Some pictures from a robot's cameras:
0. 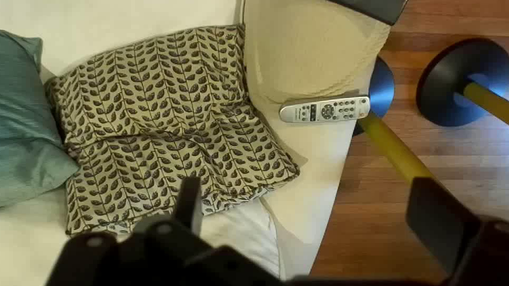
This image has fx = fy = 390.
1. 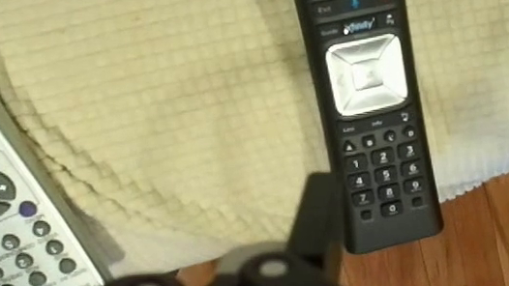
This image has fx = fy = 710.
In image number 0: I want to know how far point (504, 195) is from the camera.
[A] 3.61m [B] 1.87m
B
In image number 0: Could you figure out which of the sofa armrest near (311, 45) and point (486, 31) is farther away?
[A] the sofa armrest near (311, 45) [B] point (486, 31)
B
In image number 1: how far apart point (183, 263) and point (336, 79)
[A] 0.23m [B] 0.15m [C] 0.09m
B
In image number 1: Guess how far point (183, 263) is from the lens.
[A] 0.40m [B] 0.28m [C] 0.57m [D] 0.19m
A
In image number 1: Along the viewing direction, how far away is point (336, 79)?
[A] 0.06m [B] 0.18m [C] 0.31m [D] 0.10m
C
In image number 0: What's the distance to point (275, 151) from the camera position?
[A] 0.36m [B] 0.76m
B
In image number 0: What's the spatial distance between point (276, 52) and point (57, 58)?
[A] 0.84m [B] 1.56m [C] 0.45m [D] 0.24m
C
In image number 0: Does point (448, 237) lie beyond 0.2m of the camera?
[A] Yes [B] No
B
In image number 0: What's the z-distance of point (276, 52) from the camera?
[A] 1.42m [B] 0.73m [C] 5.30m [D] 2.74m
B
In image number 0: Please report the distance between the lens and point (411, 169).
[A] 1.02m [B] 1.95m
A
